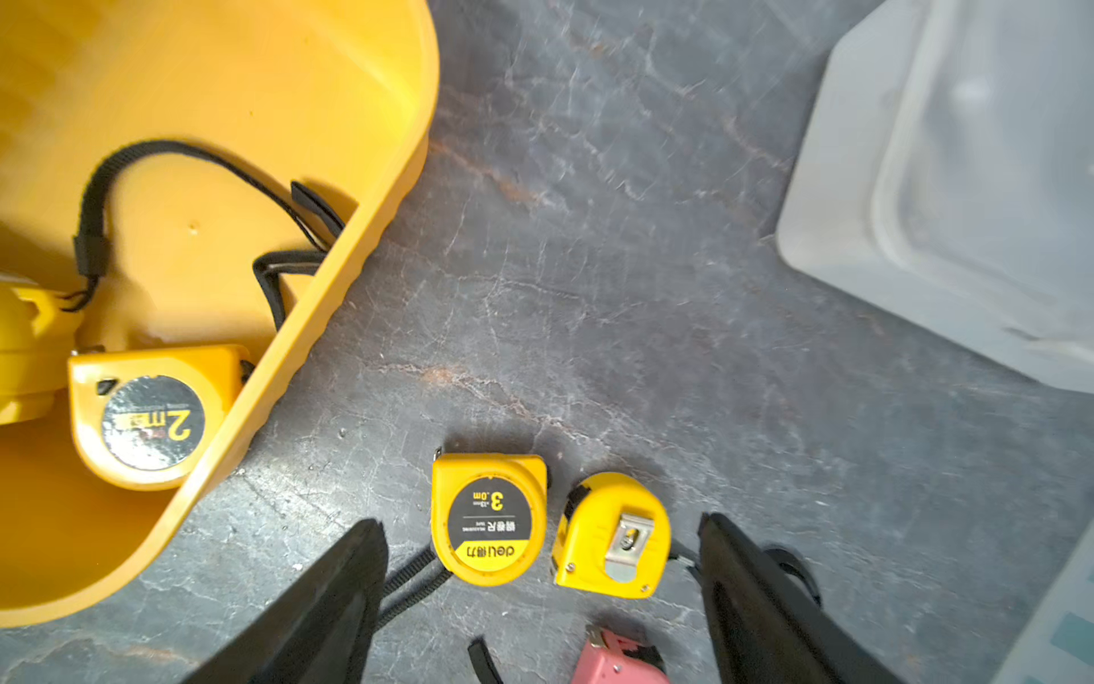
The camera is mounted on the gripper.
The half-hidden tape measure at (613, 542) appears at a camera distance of 20 centimeters.
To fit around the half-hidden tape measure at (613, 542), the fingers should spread 6 centimeters.
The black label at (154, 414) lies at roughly 16 centimeters from the camera.
